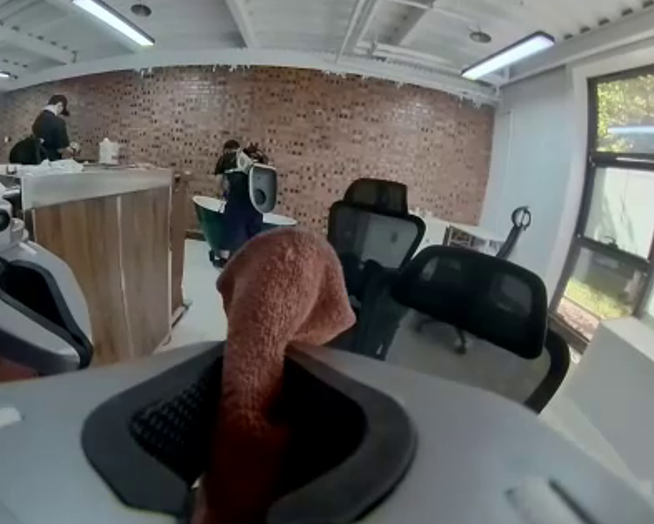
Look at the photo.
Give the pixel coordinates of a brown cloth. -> (267, 323)
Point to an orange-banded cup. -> Not in the image
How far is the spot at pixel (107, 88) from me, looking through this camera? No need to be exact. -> 2.1m
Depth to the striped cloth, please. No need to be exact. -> Not in frame
